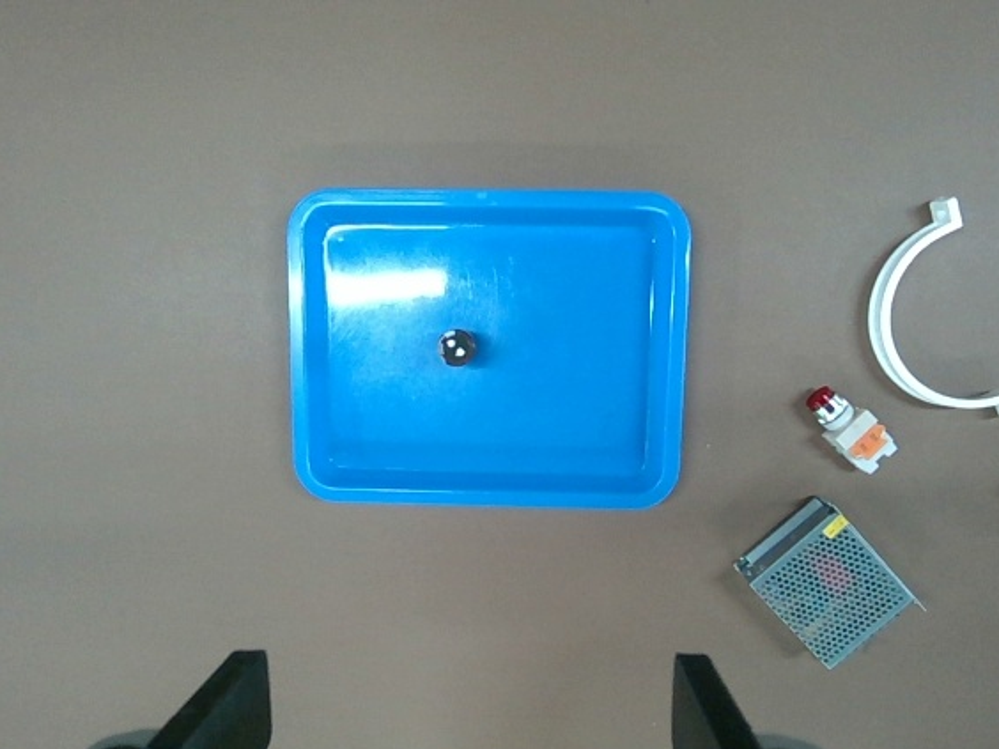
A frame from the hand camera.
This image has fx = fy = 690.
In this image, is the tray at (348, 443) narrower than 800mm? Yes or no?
yes
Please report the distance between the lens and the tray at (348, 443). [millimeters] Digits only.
622
